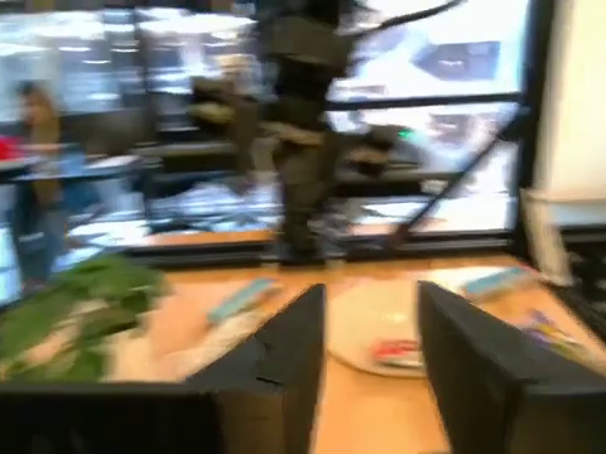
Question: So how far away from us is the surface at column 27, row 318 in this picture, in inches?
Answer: 15.7 in.

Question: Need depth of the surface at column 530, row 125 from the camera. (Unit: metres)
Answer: 0.592 m.

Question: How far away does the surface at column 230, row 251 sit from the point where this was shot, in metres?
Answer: 0.736 m.

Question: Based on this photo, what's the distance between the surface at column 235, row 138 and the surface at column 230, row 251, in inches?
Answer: 15.4 in.

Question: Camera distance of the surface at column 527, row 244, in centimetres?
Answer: 64.3 cm.

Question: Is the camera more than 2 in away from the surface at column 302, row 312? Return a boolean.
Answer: True

